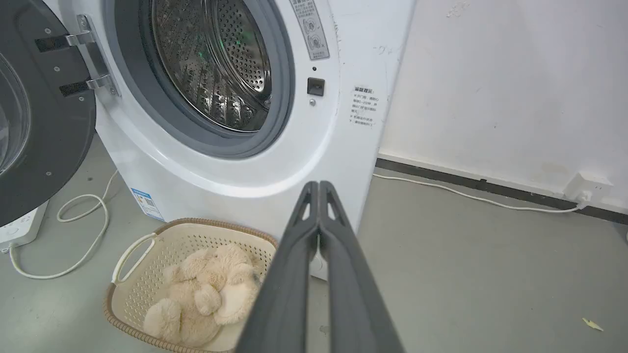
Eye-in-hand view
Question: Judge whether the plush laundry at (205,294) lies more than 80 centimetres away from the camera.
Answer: no

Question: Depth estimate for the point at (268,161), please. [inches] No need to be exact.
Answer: 17 inches

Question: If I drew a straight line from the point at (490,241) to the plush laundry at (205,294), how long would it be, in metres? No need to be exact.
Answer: 0.78 metres

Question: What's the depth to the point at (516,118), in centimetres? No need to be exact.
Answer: 70 centimetres

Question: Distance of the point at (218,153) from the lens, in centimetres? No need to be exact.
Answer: 46 centimetres

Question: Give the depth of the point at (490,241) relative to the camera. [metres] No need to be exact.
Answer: 0.71 metres

